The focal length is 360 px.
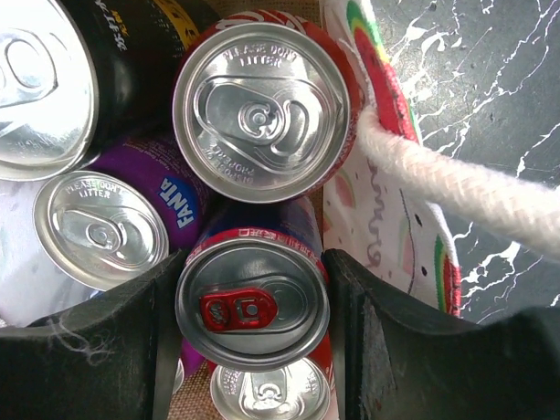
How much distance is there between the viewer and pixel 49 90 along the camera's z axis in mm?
86

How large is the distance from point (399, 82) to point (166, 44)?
14.3 centimetres

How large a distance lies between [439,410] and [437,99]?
0.647 ft

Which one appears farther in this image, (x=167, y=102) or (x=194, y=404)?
(x=194, y=404)

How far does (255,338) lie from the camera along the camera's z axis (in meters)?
0.115

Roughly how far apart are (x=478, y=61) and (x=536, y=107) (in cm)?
4.5

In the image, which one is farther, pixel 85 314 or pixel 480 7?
pixel 480 7

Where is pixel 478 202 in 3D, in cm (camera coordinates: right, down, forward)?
(3.5, -0.1, 6.3)

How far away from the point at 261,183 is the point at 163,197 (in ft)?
0.130

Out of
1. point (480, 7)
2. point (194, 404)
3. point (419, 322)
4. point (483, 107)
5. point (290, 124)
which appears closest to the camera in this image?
point (419, 322)

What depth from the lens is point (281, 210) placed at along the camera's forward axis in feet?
0.449

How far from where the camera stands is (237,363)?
0.381 feet

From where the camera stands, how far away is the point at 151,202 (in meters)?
0.129

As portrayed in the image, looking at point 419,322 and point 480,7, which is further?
point 480,7

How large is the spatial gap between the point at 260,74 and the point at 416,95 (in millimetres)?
139

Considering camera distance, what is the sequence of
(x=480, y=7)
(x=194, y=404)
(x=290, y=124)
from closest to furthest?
(x=290, y=124)
(x=194, y=404)
(x=480, y=7)

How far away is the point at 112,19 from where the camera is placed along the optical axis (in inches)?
3.52

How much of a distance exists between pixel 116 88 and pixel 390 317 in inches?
3.39

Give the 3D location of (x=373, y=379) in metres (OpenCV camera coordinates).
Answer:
(0.020, 0.036, 0.076)

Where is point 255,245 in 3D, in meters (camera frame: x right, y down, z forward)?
(-0.008, 0.011, 0.110)

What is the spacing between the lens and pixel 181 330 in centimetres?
11.4

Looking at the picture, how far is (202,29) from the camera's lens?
156 millimetres

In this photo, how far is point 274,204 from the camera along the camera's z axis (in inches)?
5.53
